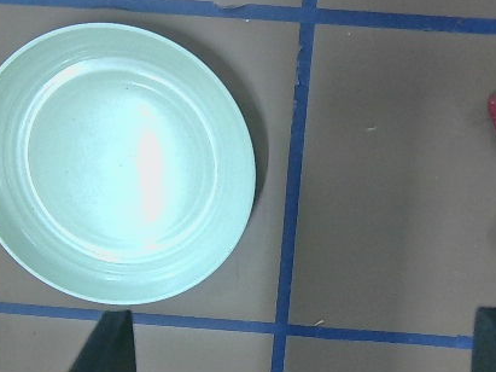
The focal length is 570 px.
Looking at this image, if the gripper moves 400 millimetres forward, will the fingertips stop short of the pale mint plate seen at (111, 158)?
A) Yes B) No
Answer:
B
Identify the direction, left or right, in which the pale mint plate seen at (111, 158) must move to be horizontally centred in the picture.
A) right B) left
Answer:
A
